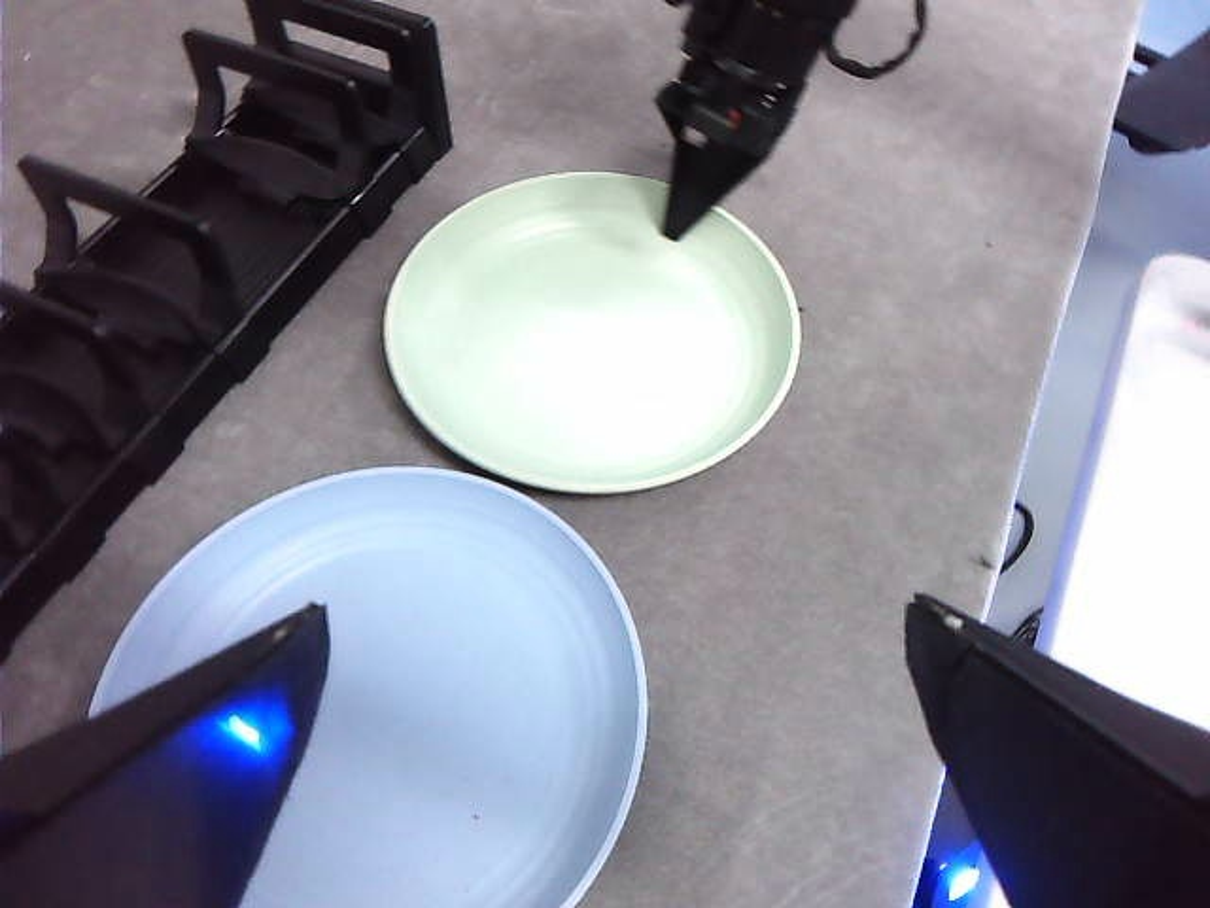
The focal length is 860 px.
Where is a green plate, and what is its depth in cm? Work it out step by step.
Position in the image: (585, 341)
Endpoints: (382, 333), (800, 333)
Apparent size = 800 − 382 = 418 px
Actual size ≈ 20.4 cm
Depth = focal length × actual size / apparent size = 860 × 20.4 / 418 = 42.0 cm
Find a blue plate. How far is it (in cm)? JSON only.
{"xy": [380, 700], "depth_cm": 33.5}
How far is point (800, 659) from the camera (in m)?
0.352
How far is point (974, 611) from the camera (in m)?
0.366
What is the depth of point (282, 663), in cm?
11.2
